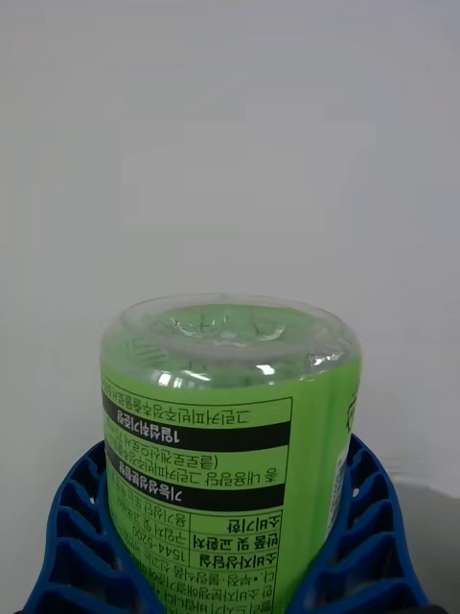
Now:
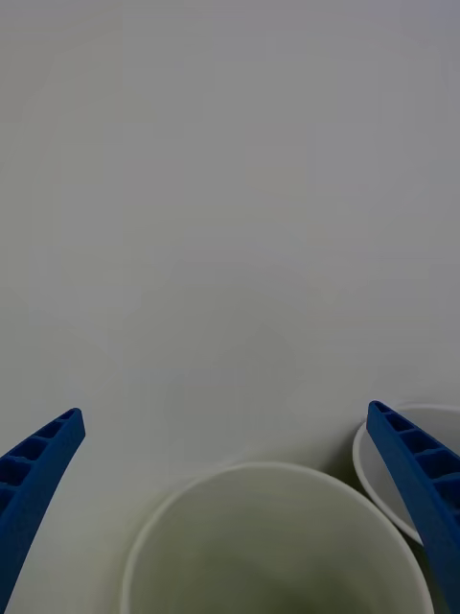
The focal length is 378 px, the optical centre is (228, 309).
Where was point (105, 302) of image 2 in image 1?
out of view
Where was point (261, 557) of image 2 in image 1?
out of view
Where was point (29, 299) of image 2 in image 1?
out of view
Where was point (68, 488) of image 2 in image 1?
out of view
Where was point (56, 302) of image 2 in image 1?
out of view
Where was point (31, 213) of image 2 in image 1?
out of view
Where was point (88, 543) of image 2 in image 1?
out of view
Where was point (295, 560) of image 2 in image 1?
out of view
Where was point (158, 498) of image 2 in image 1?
out of view
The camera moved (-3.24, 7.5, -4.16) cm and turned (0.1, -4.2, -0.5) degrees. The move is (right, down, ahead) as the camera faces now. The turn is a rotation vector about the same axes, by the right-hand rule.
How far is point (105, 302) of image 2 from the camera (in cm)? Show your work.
In image 1: out of view, so can't triangulate
Depth ~ 27.0 cm
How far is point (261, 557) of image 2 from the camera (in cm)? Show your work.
In image 1: out of view, so can't triangulate
Depth ~ 36.5 cm
